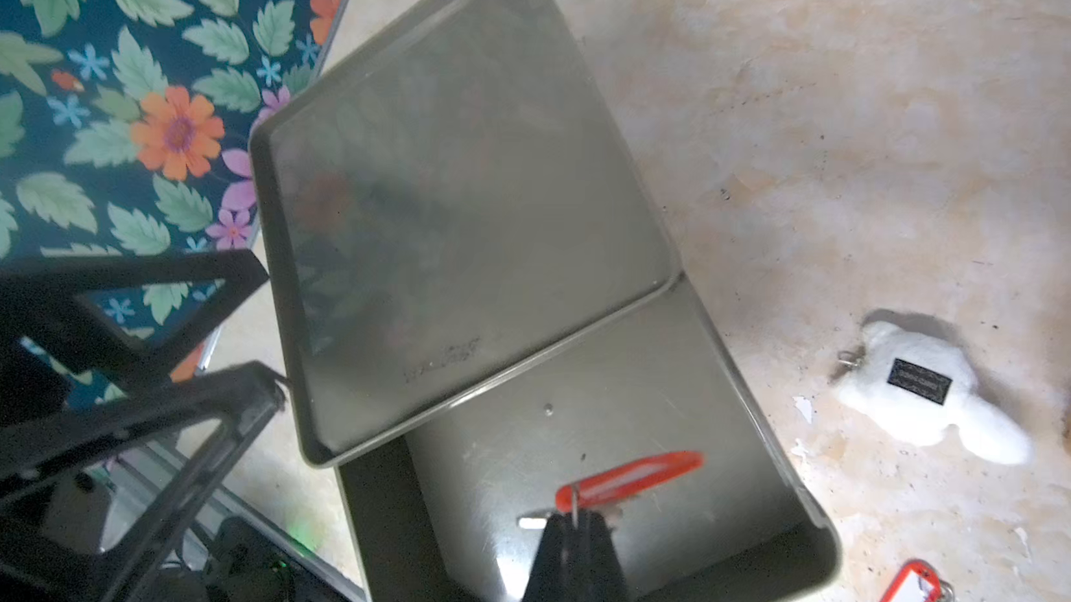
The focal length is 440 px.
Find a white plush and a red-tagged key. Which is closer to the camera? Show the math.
White plush: at (923, 390), depth: about 28.1 cm
Red-tagged key: at (629, 472), depth: about 22.5 cm
Compare the depths: 22.5 < 28.1
Closer: red-tagged key
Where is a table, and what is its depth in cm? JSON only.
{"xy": [864, 78], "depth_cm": 36.6}
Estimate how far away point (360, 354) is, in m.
0.215
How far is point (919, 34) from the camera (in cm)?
35.9
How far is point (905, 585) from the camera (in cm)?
29.7
